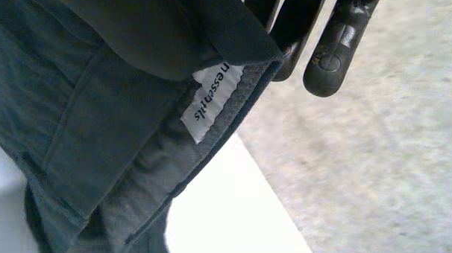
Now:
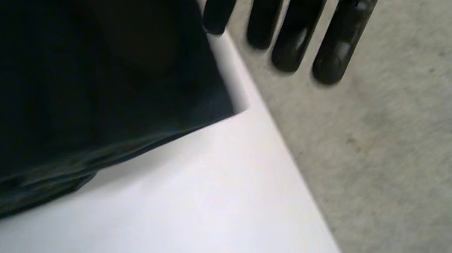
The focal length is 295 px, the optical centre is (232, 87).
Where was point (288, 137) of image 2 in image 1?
[259, 163]
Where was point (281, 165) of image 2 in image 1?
[253, 186]
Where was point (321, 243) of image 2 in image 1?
[288, 240]
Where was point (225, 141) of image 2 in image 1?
[208, 176]
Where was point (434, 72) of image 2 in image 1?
[352, 111]
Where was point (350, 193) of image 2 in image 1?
[307, 201]
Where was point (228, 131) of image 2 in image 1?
[210, 168]
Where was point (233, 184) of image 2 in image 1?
[215, 205]
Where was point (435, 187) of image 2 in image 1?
[363, 191]
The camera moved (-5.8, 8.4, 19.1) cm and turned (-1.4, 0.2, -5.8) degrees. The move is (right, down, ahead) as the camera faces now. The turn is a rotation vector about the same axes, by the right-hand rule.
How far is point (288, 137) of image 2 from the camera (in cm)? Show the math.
Same point in image 1: (259, 163)
Lens distortion: small
Without the rotation = (259, 163) rotated by (1.4, -0.2, 5.8) degrees = (250, 158)
Disparity in x = 250 - 288 = -38 px
Pixels from centre = 250 - 232 = 18 px
Depth = (focal length * move right - pixels from centre * move ahead) / disparity = (295 * (-5.8) - 18 * 19.1) / (-38) = (-1711 - 343.8) / (-38) = -2054.8 / (-38) = 54.1 cm
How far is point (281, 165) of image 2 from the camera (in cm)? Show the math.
Same point in image 1: (253, 186)
Lens distortion: small
Without the rotation = (253, 186) rotated by (1.4, -0.2, 5.8) degrees = (242, 180)
Disparity in x = 242 - 281 = -39 px
Pixels from centre = 242 - 232 = 10 px
Depth = (focal length * move right - pixels from centre * move ahead) / disparity = (295 * (-5.8) - 10 * 19.1) / (-39) = (-1711 - 191) / (-39) = -1902 / (-39) = 48.8 cm
